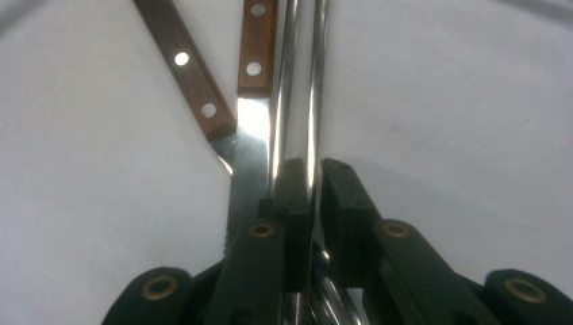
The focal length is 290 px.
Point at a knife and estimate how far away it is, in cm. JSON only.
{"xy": [199, 91], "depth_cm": 11.8}
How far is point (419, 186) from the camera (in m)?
0.111
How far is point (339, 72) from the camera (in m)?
0.124
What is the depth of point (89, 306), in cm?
11.2
